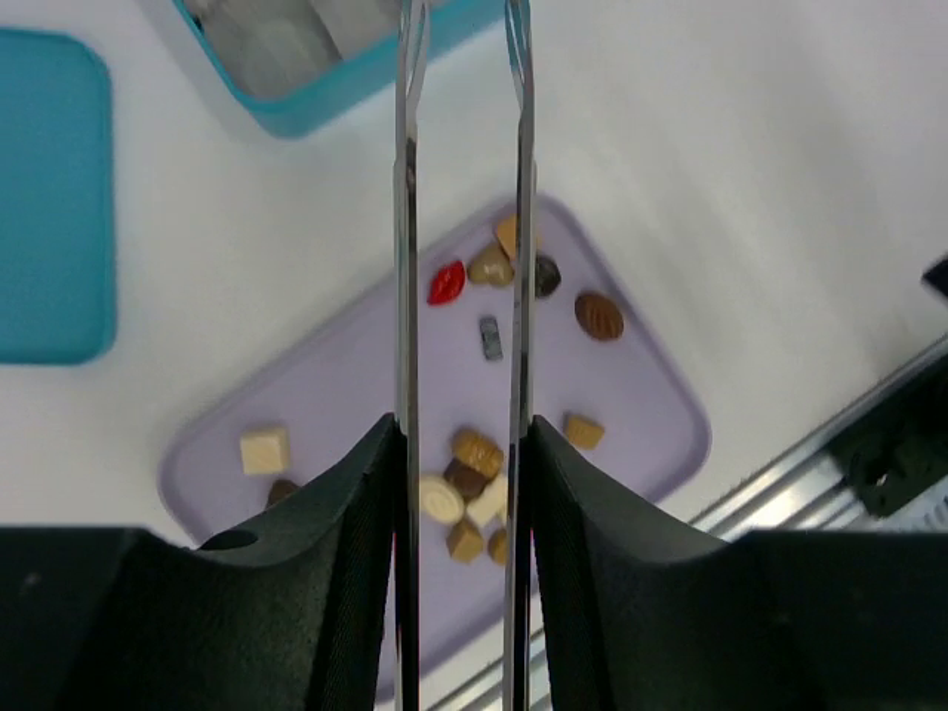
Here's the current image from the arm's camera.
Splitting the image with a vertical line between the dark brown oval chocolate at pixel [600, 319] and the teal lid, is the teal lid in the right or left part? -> Left.
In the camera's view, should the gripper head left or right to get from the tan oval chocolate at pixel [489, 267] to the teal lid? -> Left.
